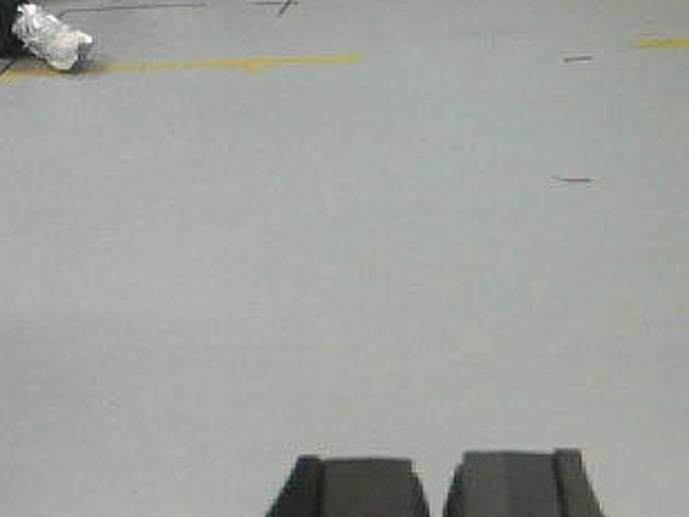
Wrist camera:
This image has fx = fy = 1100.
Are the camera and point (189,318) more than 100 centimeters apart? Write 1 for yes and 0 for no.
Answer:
1
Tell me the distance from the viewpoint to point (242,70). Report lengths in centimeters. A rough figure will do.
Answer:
267 centimeters.
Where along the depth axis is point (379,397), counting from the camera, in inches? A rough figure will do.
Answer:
61 inches.
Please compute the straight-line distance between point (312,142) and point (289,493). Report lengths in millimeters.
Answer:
2168 millimeters.
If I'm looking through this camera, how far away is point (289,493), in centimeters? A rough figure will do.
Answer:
14 centimeters.
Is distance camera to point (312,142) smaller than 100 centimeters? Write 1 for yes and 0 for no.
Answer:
0
